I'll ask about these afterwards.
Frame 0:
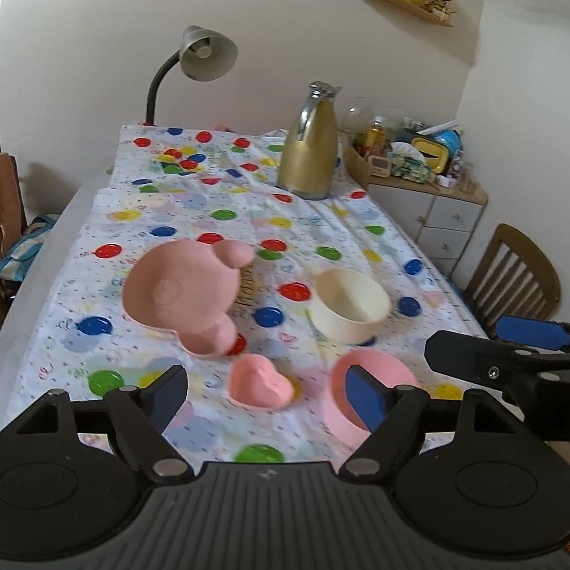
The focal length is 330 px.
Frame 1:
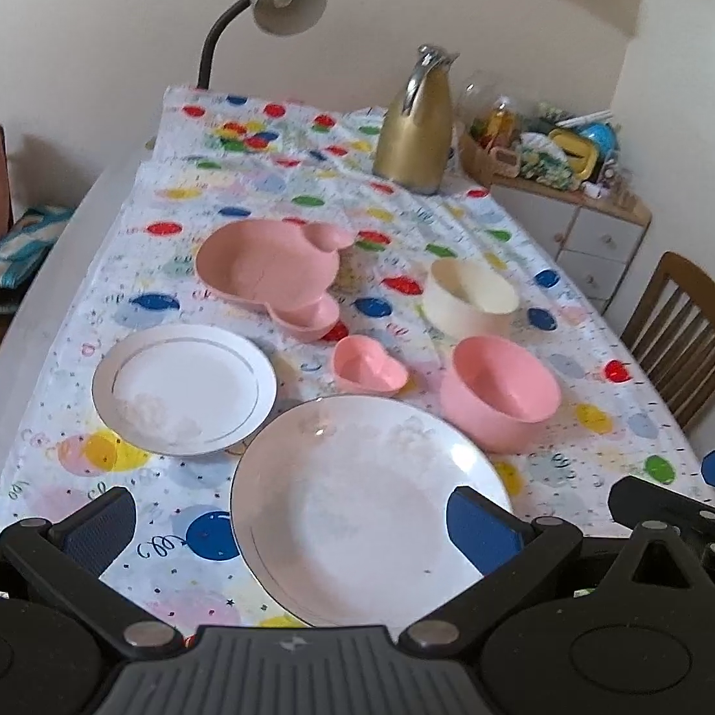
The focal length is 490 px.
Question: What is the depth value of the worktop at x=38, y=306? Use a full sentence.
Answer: Relative to the camera, the worktop at x=38, y=306 sits at a depth of 0.474m.

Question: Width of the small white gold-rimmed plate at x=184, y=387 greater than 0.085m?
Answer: Yes.

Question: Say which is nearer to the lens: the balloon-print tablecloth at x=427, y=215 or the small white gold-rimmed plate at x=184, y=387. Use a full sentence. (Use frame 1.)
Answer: Checking the balloon-print tablecloth at x=427, y=215 against the small white gold-rimmed plate at x=184, y=387, the one with less depth is the small white gold-rimmed plate.

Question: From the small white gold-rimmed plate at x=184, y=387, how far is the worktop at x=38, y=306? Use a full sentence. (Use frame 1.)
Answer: From the small white gold-rimmed plate at x=184, y=387 to the worktop at x=38, y=306 it is 0.211m.

